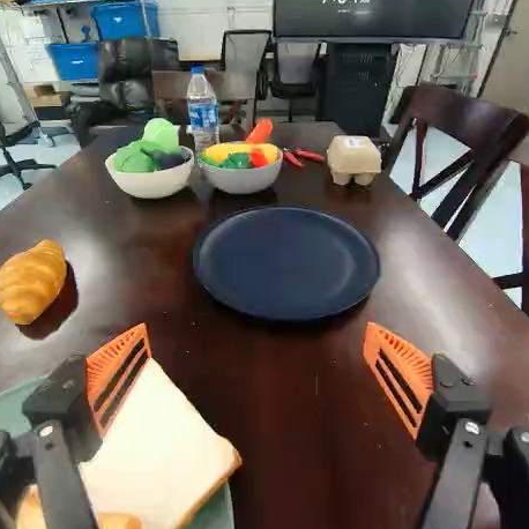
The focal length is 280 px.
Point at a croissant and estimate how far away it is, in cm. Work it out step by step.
Location: (31, 277)
Endpoints: (2, 308), (62, 249)
Size in pixels = √((62 - 2)² + (308 - 249)²) = 84 px
True size ≈ 9.6 cm
Distance from the camera = focal length × true size / size in pixels = 280 × 9.6 / 84 = 32.0 cm
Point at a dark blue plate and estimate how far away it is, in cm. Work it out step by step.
Location: (273, 262)
Endpoints: (193, 260), (379, 266)
Size in pixels = √((379 - 193)² + (266 - 260)²) = 186 px
True size ≈ 24.6 cm
Distance from the camera = focal length × true size / size in pixels = 280 × 24.6 / 186 = 37.0 cm
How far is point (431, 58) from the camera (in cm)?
321.9
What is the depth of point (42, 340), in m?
0.29
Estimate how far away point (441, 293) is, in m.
0.34
